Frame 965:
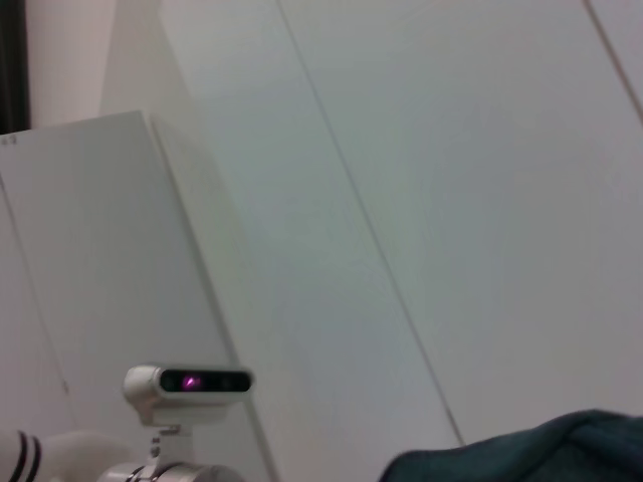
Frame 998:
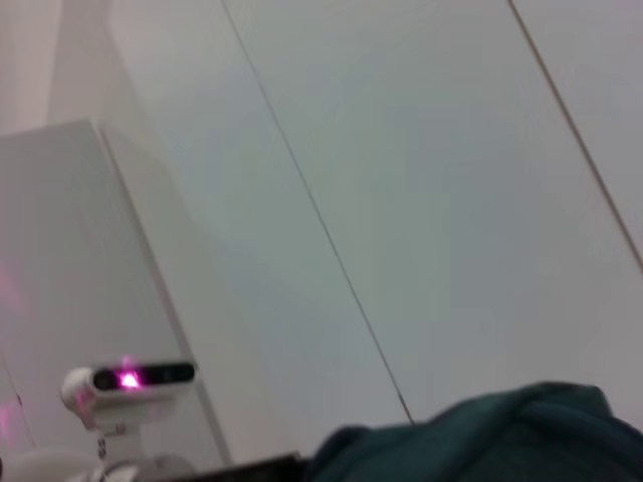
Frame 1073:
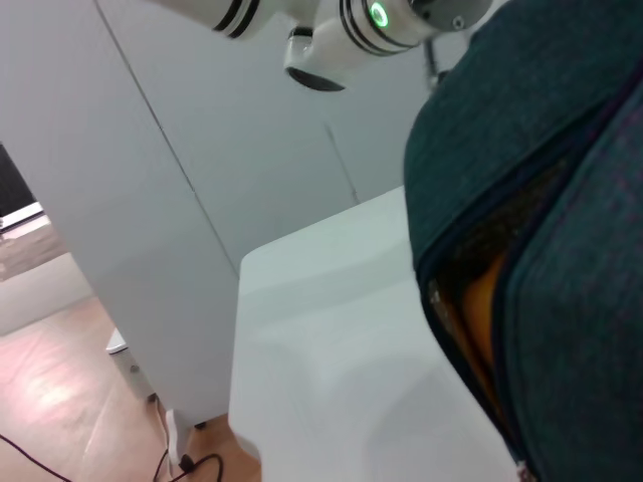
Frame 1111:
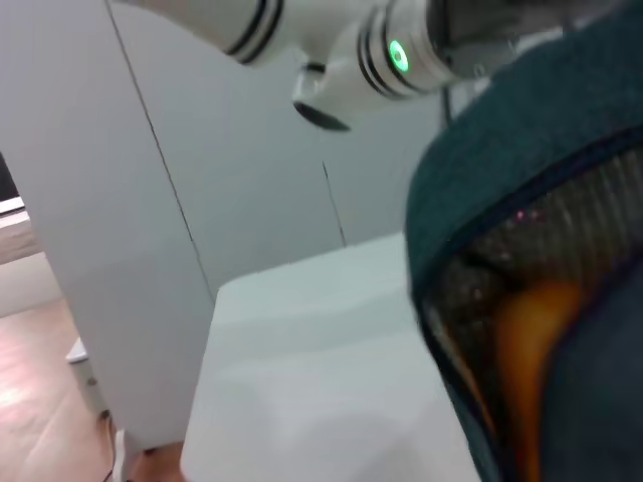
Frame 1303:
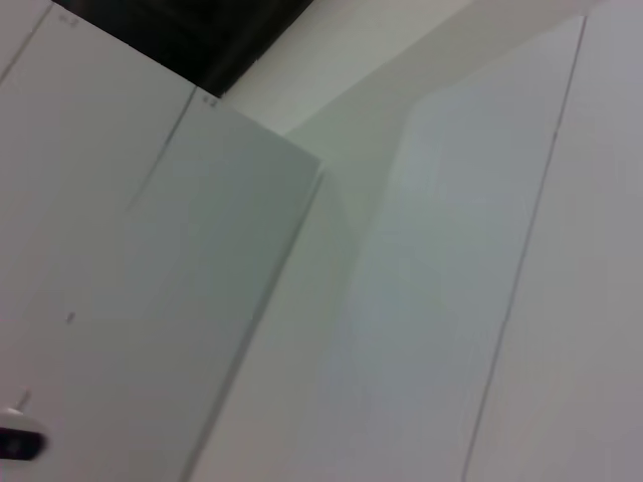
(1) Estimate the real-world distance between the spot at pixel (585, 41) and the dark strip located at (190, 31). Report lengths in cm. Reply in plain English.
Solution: Roughly 278.5 cm in a straight line.
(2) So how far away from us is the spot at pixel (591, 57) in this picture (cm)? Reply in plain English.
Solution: It's roughly 74.7 cm from the lens.
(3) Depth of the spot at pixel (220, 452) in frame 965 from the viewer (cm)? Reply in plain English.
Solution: Close to 120.9 cm.
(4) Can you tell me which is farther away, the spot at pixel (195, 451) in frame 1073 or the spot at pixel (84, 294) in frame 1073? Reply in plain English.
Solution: It would be the spot at pixel (84, 294) in frame 1073.
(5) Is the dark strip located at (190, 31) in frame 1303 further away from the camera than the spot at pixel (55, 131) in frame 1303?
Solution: Yes.
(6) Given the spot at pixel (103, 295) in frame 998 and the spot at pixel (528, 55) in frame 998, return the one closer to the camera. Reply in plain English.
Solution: I'd say the spot at pixel (528, 55) in frame 998.
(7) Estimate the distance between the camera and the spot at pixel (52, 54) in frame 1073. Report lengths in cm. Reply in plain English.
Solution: It's 114.8 cm away.
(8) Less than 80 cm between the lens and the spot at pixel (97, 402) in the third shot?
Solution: No.
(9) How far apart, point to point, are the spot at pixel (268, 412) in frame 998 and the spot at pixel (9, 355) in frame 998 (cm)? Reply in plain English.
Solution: I'd say 49.8 cm.
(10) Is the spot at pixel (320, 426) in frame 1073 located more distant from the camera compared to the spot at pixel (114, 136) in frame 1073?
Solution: No.
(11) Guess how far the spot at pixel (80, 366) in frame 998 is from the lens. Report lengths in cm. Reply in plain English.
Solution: Around 117.3 cm.
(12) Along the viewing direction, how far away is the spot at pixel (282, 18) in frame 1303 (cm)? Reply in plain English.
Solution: Roughly 217.2 cm from the viewpoint.
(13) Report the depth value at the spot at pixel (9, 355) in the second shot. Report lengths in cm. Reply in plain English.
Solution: It's 112.9 cm away.
